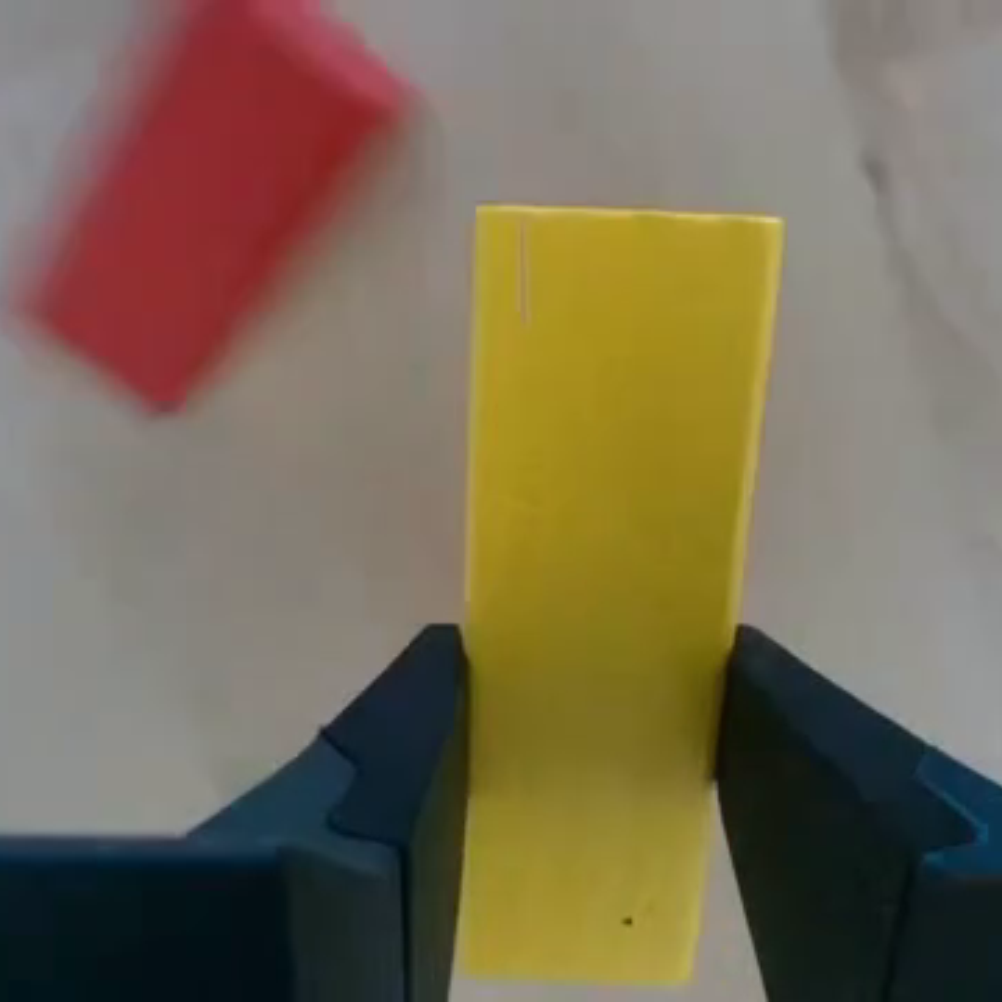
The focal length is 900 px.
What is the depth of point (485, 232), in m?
0.084
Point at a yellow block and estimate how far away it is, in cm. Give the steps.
Location: (624, 296)
Opposite edges: (468, 590), (735, 601)
Span in the image = √((735 - 468)² + (601 - 590)²) = 267 px
Physical span ≈ 2.7 cm
Depth = focal length × physical span / span in the image = 900 × 2.7 / 267 = 9.1 cm
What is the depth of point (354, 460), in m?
0.159
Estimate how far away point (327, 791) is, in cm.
6.5
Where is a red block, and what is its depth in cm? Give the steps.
Location: (265, 101)
Opposite edges: (126, 129), (293, 250)
Span in the image = √((293 - 126)² + (250 - 129)²) = 206 px
Physical span ≈ 3.0 cm
Depth = focal length × physical span / span in the image = 900 × 3.0 / 206 = 13.1 cm
